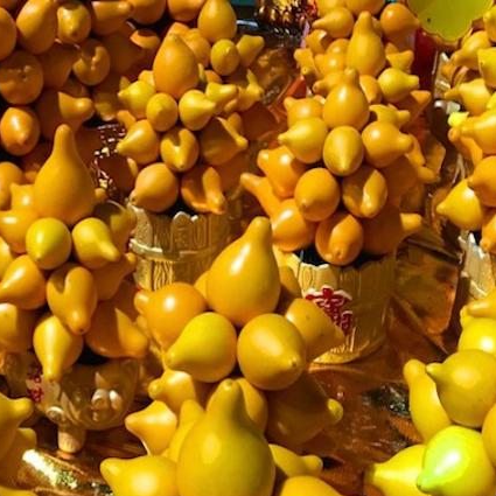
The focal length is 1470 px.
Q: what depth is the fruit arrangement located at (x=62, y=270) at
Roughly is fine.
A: 1066 millimetres
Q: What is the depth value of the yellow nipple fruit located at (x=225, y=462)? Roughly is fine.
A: 813 millimetres
